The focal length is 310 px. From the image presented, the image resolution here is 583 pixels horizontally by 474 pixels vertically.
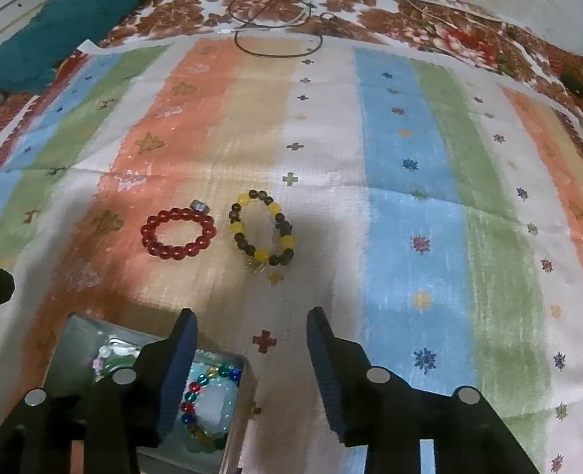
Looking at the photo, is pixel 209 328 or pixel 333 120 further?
pixel 333 120

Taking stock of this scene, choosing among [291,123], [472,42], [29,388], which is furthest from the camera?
[472,42]

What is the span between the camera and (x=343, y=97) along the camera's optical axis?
0.427 metres

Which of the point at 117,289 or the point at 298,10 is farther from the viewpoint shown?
the point at 298,10

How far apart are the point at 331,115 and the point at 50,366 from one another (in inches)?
16.50

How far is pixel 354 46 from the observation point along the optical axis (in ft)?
1.756

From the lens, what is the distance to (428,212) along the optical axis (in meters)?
0.315

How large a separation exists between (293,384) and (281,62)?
0.489 meters

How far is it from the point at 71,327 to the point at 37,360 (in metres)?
0.092

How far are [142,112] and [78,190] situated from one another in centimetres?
16.1

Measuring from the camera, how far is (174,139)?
0.370 meters

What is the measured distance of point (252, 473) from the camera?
181 mm

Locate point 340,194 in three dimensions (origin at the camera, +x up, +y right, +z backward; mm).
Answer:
(44, 51, -322)

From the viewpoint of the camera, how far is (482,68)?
21.57 inches

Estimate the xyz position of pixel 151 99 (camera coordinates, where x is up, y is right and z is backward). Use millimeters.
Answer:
(222, -216, -423)

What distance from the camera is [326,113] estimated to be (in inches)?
15.86

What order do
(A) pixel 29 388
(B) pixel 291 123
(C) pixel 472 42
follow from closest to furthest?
(A) pixel 29 388 → (B) pixel 291 123 → (C) pixel 472 42

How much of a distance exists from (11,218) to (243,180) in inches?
13.13

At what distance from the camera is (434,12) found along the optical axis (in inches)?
24.06

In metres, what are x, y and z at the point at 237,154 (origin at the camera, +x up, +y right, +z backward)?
(0.098, -0.062, -0.355)

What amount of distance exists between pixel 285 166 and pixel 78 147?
12.17 inches

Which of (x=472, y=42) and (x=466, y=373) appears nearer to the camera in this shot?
(x=466, y=373)

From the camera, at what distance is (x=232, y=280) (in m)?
0.273
